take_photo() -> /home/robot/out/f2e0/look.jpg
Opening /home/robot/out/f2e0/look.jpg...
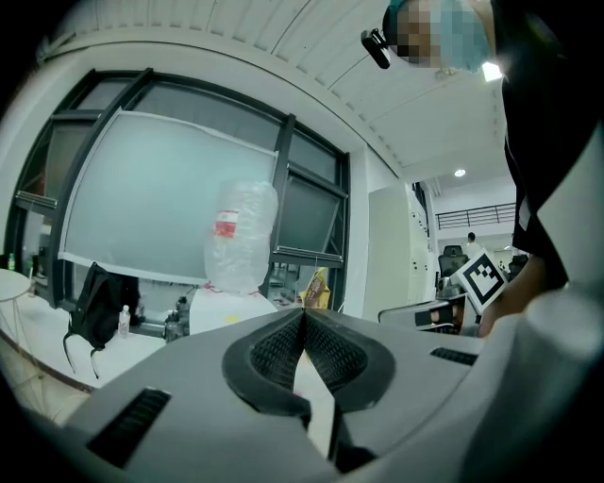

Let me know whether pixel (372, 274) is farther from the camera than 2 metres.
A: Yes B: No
B
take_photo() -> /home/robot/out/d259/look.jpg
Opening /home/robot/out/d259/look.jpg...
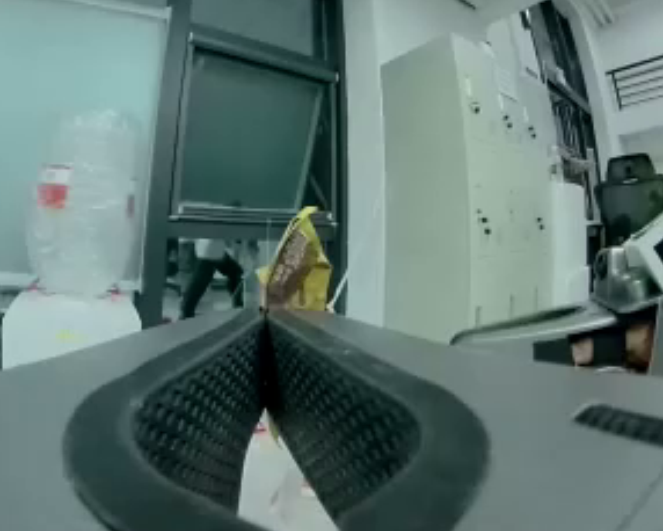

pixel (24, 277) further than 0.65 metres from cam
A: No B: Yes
B
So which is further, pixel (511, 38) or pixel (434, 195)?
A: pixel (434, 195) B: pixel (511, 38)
B
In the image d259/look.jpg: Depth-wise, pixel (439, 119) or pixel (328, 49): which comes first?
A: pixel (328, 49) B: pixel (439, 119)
B
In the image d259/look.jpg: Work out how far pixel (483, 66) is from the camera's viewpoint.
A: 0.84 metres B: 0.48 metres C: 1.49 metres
C
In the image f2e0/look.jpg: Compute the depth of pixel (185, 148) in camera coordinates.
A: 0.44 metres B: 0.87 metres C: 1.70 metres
B
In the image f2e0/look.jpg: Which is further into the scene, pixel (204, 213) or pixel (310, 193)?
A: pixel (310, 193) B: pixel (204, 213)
A
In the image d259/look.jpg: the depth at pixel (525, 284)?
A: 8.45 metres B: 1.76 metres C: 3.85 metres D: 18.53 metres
B
